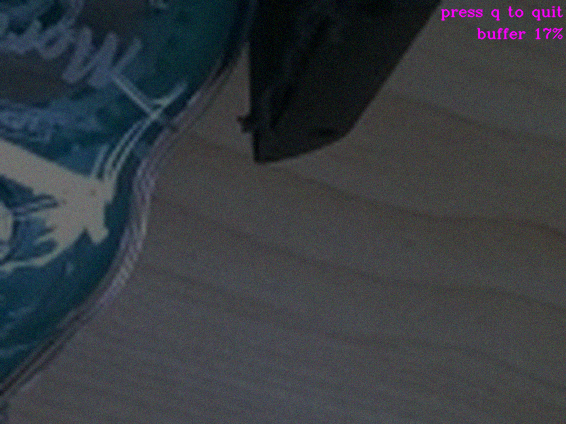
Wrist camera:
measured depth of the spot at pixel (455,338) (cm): 18
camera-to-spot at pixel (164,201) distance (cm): 16
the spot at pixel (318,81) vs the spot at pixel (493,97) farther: spot at pixel (493,97)
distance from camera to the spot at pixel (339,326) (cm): 18
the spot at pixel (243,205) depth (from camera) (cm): 16
